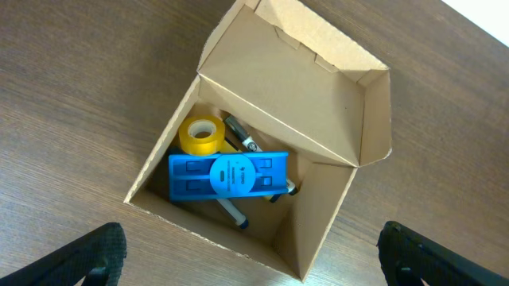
finger-to-blue whiteboard duster gap	209 millimeters
tool tip to the yellow tape roll along axis	189 millimeters
the yellow tape roll offset left or right of the fingertips	63 millimeters to the left
